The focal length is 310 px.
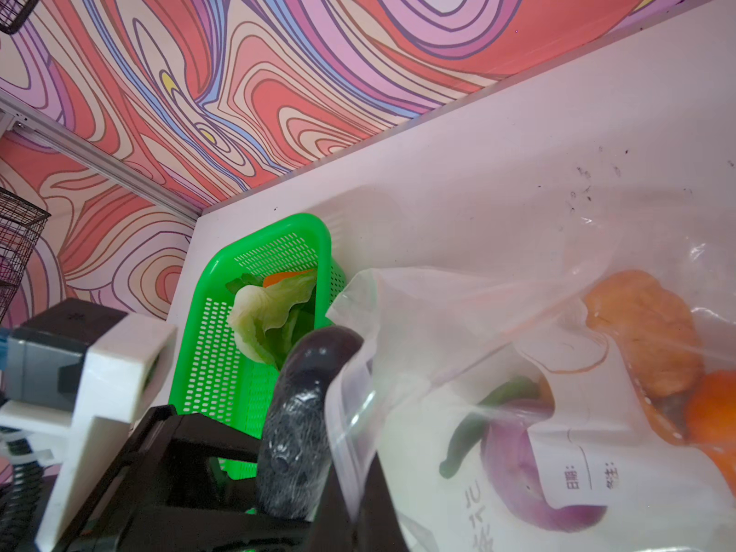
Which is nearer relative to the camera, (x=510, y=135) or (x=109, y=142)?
(x=510, y=135)

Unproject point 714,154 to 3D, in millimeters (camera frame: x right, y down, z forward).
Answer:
(302, -100, 284)

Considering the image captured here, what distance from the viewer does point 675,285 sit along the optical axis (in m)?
0.265

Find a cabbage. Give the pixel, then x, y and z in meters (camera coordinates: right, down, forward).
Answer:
[270, 316], at (-0.120, 0.046, 0.372)

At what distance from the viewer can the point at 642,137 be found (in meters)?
0.319

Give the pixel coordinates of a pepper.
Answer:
[475,431]

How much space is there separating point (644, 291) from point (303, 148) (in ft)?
1.816

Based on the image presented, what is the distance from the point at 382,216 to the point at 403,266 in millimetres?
92

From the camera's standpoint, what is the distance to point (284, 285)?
41.3 cm

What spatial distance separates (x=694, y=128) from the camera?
29.8cm

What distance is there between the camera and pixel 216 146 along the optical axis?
0.628m

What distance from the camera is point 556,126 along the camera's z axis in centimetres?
37.1

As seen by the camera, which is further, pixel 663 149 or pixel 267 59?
pixel 267 59

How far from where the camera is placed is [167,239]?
77.1 cm

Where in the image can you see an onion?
(532, 481)

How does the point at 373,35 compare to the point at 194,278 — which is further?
the point at 194,278

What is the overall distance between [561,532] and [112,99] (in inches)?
33.02

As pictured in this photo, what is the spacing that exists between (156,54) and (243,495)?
0.602m

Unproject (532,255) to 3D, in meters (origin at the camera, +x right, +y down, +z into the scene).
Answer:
(0.172, -0.021, 0.333)

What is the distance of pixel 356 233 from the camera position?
0.480m
